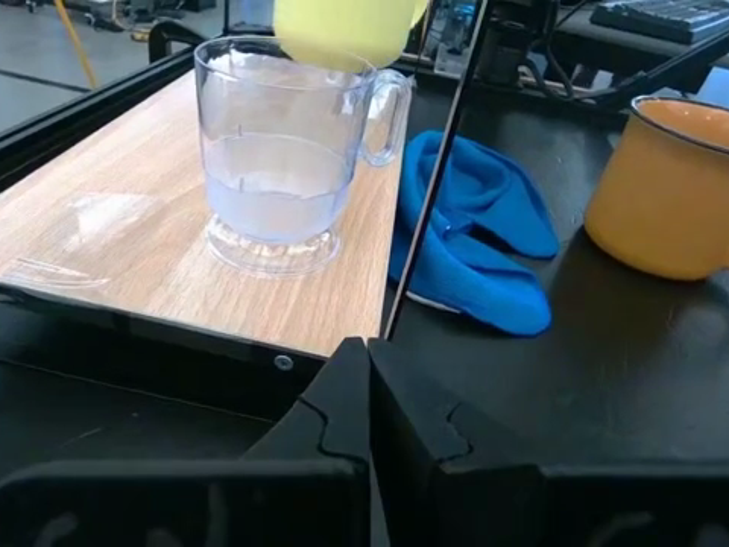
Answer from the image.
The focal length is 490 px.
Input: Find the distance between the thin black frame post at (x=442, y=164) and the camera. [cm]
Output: ~13.4 cm
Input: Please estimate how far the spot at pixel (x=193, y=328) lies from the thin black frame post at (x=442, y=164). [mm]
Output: ~109 mm
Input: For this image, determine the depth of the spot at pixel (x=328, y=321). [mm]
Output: ~197 mm
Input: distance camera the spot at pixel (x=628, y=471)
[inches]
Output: ~1.4 in
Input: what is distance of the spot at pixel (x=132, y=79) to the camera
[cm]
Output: ~46.6 cm
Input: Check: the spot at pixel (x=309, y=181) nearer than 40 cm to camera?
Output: yes
